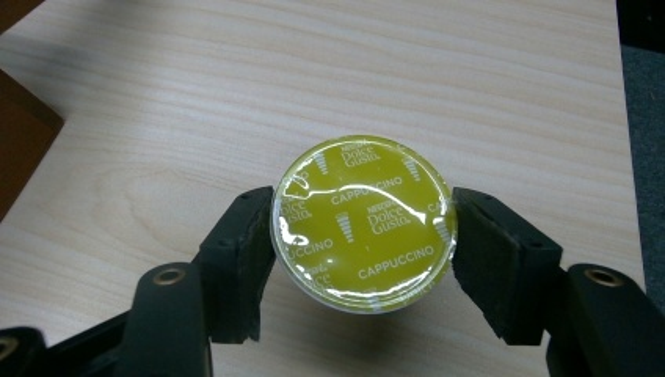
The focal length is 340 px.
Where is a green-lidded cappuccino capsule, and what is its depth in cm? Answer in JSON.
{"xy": [363, 228], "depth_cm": 8.1}
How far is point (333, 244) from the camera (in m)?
0.080
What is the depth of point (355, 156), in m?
0.087
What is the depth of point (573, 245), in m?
0.137
